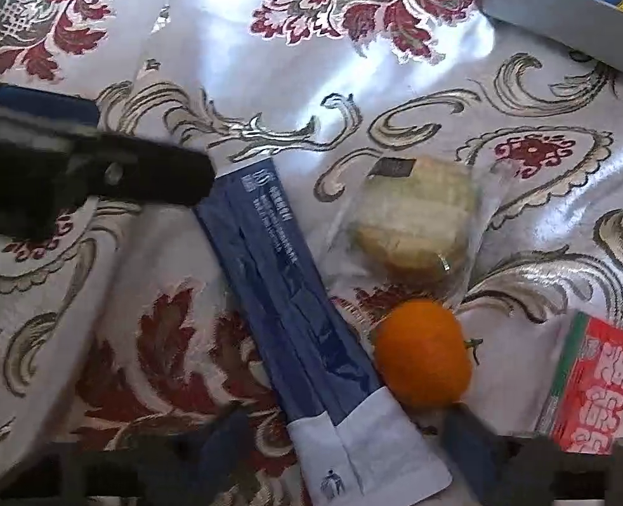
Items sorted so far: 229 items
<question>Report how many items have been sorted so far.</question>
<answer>229 items</answer>
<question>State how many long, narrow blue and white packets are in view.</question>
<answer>There is one long blue and white packet.</answer>
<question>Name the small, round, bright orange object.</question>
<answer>a small orange citrus fruit</answer>
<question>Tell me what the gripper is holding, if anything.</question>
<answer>nothing</answer>
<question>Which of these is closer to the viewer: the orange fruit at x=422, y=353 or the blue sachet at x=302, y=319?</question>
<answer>the orange fruit</answer>
